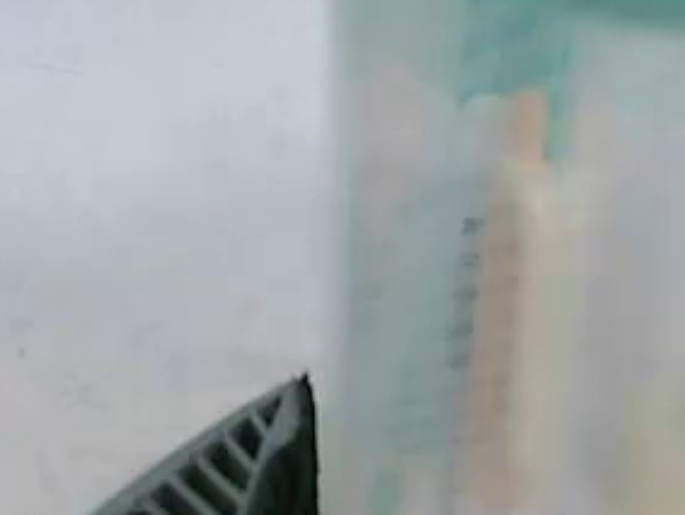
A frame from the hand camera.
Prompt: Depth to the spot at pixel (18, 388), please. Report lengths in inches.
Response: I'd estimate 10.8 inches.

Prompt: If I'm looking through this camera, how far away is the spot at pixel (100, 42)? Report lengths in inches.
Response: 14.4 inches or so.

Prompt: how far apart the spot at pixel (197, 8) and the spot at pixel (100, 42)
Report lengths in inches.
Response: My estimate is 1.4 inches.

